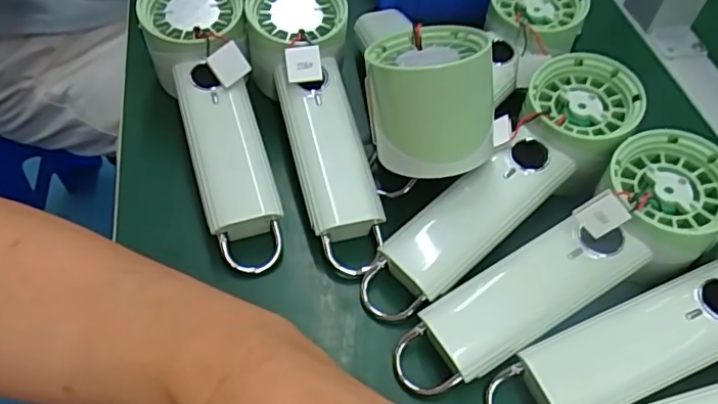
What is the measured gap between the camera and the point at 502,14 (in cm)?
37.1

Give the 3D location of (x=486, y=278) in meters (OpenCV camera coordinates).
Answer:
(0.064, 0.038, 0.286)

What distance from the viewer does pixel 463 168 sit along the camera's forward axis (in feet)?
0.941

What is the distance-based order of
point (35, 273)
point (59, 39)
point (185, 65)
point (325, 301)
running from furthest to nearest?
point (59, 39) → point (185, 65) → point (325, 301) → point (35, 273)

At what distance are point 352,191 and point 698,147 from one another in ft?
0.598

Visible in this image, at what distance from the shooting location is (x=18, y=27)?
567 millimetres

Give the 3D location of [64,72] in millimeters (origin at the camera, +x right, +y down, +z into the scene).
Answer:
(-309, -136, 603)

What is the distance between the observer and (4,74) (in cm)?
59.9

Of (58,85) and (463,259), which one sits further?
(58,85)

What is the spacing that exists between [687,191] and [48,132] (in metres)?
0.656

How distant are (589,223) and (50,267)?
9.75 inches

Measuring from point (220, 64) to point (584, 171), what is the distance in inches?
8.56

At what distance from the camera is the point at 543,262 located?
0.932 feet

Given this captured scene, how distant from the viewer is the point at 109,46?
604 millimetres

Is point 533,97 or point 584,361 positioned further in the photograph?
point 533,97

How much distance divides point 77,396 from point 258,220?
11.8cm

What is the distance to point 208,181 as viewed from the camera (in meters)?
0.311

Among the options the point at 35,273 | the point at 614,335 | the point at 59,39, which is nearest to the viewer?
the point at 35,273

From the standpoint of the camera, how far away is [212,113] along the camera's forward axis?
0.333 metres

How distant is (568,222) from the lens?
0.977 feet

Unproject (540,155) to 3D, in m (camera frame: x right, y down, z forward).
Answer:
(0.101, -0.026, 0.318)

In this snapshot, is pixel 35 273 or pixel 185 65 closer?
pixel 35 273

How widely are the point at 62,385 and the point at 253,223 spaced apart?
0.387 ft
